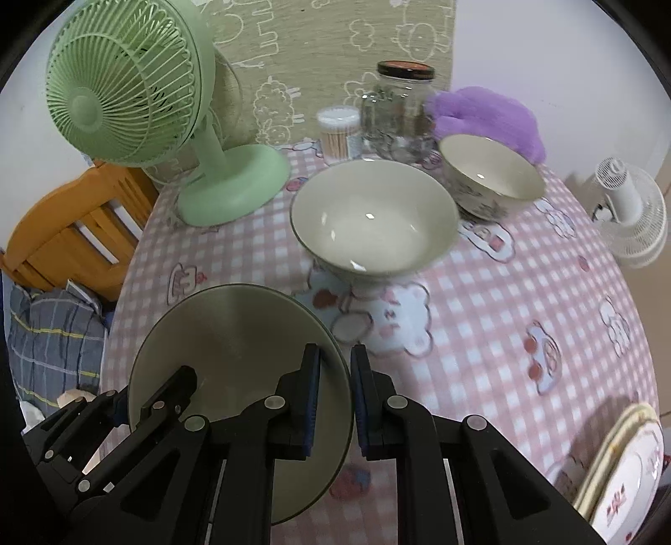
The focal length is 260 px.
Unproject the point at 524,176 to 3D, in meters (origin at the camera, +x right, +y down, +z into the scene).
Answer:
(0.222, -0.129, 0.218)

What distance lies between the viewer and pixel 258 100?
0.31 metres

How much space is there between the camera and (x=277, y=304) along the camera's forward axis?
13.5 cm

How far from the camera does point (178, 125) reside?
0.524 feet

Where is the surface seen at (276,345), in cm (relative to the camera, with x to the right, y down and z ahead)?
(-3.3, 3.4, 14.6)

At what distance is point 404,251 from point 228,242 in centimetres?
18.8

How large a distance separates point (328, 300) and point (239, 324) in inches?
3.67

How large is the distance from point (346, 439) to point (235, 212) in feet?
0.90

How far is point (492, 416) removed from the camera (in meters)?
0.16

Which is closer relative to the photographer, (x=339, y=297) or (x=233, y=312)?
(x=233, y=312)

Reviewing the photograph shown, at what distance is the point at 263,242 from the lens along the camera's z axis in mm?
266

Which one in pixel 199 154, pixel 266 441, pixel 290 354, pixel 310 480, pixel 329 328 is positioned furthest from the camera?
pixel 199 154

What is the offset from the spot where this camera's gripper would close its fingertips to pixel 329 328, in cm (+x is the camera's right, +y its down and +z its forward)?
(-0.4, -0.3, 8.1)

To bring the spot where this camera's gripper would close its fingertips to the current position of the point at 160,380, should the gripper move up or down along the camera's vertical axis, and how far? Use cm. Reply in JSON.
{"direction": "down", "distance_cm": 1.9}

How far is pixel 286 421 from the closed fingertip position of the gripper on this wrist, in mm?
58

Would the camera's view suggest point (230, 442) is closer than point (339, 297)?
Yes

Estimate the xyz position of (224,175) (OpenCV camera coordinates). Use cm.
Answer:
(-14.6, -15.2, 30.4)

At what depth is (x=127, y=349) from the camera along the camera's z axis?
0.689ft

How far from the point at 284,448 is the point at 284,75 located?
42.0 centimetres

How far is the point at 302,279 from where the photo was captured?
0.24 m

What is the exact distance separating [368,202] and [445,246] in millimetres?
92

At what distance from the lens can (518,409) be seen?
15.5cm

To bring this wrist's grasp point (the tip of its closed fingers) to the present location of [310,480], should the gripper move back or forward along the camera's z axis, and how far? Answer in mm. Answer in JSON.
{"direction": "back", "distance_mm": 33}

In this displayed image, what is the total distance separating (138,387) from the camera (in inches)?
4.33

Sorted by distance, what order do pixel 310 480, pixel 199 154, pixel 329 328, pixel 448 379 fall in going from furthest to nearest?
pixel 199 154 → pixel 329 328 → pixel 448 379 → pixel 310 480

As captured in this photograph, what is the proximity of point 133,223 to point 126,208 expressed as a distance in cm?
7.6

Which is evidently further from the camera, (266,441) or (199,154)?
(199,154)
